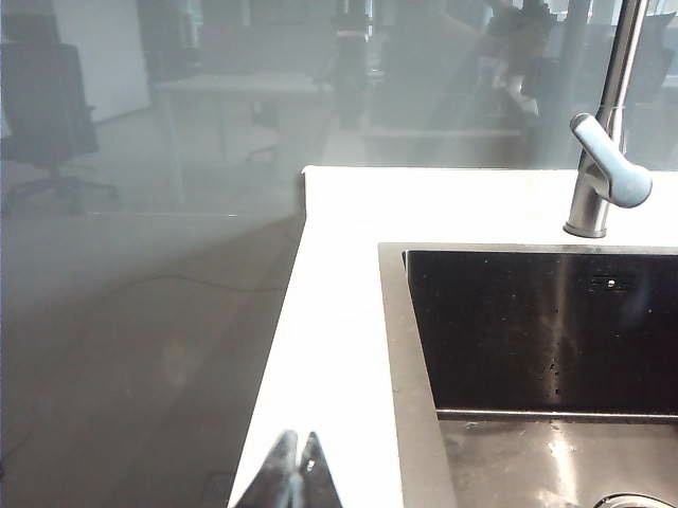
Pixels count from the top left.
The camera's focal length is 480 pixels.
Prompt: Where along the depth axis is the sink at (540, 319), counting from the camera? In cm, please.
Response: The depth of the sink at (540, 319) is 52.2 cm.

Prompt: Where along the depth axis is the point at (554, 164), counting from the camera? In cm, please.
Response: The depth of the point at (554, 164) is 61.8 cm.

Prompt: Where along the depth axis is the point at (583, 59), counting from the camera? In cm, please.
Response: The depth of the point at (583, 59) is 56.9 cm.

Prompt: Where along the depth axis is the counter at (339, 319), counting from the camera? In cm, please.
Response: The depth of the counter at (339, 319) is 36.5 cm.

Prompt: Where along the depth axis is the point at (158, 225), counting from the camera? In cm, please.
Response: The depth of the point at (158, 225) is 66.0 cm.

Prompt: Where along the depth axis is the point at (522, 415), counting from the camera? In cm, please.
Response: The depth of the point at (522, 415) is 54.9 cm.

